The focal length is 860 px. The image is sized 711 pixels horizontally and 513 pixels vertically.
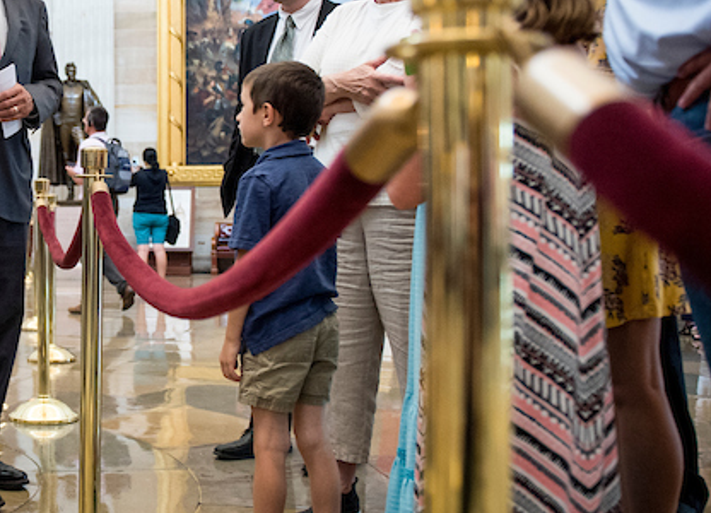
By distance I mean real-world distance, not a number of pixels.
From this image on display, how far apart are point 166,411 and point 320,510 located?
87.9 inches

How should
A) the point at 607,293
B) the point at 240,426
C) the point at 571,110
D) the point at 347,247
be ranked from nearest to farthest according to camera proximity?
the point at 571,110, the point at 607,293, the point at 347,247, the point at 240,426

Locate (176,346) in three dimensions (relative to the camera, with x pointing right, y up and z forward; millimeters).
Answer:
(-1316, -660, 6281)

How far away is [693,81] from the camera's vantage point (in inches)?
54.4

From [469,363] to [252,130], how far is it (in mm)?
1696

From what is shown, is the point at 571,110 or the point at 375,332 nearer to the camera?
the point at 571,110

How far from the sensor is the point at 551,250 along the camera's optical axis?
4.28 feet

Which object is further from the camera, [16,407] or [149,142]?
[149,142]

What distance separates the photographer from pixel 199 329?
24.0 feet

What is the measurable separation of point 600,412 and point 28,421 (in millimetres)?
3295

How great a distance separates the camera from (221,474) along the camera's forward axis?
128 inches

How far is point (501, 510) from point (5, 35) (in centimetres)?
302

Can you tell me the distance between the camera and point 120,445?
3611mm

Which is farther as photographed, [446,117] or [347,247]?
[347,247]

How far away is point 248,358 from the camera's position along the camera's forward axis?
7.28 ft

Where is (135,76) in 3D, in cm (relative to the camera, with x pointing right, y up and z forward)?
(-373, 307, 1428)

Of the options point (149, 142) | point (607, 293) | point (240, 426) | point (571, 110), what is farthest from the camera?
point (149, 142)

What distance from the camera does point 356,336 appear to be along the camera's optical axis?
2.57m

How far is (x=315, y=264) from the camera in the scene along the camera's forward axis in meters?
2.23

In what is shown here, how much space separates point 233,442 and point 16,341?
101 centimetres

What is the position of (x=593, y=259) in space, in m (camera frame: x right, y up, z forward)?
(0.37, 0.00, 1.34)

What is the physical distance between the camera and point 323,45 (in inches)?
115

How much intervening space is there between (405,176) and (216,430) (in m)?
2.62
